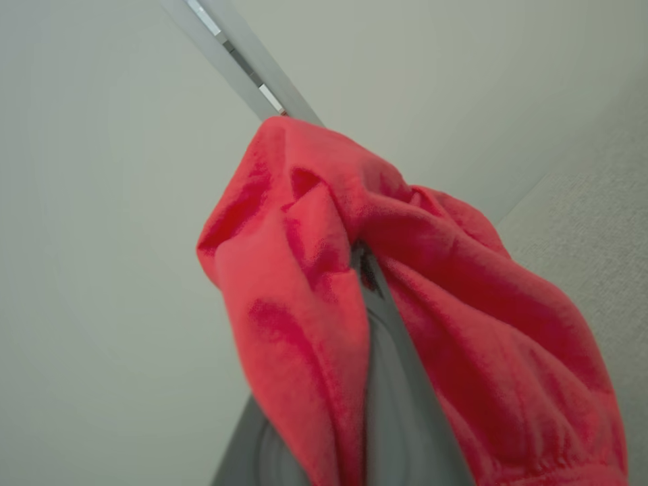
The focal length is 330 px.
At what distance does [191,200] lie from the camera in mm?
537

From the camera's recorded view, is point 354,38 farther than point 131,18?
Yes

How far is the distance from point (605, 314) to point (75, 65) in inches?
26.47

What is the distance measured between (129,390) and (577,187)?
731mm

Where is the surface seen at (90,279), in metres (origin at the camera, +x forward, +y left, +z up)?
(0.518, 0.365, -0.057)

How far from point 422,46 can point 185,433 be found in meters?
0.851

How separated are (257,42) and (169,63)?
13.9cm

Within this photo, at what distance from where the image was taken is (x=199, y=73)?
1.640 feet

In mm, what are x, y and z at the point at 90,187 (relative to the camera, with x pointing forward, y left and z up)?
(490, 349, 82)

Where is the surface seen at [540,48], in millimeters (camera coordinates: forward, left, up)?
(673, -468, 422)

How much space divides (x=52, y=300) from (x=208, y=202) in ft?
0.910

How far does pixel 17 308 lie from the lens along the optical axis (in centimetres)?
49.4

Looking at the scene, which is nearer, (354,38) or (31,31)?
(31,31)

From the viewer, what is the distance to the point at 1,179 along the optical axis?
453 mm

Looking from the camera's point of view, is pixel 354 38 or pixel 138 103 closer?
pixel 138 103

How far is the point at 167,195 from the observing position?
525 mm

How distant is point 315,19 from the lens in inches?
20.79

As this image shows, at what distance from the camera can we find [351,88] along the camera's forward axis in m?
0.572

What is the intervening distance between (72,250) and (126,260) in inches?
2.95

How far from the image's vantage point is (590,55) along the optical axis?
0.721m

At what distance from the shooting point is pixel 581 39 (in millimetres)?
703
